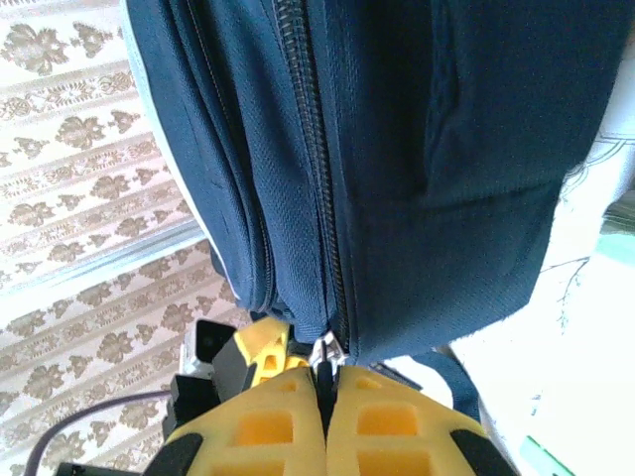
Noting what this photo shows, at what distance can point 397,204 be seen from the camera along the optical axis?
0.096m

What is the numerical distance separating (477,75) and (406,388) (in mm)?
74

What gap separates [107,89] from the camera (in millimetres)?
564

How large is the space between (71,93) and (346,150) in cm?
60.8

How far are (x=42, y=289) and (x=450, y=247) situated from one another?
95.3 cm

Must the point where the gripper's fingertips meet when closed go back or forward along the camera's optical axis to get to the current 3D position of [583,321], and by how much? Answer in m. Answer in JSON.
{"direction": "forward", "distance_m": 0.044}

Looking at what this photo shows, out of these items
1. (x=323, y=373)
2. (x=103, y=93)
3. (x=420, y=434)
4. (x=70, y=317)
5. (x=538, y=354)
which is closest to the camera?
(x=420, y=434)

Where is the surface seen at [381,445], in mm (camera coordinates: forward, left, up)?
(58, -9, -32)

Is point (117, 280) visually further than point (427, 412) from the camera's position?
Yes

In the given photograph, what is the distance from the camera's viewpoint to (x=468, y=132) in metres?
0.097

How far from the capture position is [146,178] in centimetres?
74.9

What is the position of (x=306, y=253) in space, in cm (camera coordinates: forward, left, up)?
(9.9, 0.4, -0.4)

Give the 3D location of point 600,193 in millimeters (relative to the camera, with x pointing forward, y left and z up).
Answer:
(122, -89, 14)

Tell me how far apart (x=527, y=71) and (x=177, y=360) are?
85.6 centimetres

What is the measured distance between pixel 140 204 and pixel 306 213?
798mm

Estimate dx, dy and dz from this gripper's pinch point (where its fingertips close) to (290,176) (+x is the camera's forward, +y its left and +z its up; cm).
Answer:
(0.1, 0.9, 5.1)

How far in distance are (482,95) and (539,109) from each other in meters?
0.018

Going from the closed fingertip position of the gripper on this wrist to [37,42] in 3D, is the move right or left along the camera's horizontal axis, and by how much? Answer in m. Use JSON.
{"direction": "left", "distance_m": 0.348}

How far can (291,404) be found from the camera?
71mm

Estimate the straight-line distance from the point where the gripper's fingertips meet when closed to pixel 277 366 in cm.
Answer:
17.0

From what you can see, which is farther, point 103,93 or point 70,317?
point 70,317

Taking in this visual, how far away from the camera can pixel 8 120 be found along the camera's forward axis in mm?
522

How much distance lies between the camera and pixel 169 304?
34.14 inches

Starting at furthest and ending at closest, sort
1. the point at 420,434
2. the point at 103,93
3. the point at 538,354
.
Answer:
the point at 103,93
the point at 538,354
the point at 420,434

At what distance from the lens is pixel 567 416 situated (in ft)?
0.508

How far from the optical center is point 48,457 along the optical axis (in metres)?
0.702

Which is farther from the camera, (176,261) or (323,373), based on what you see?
(176,261)
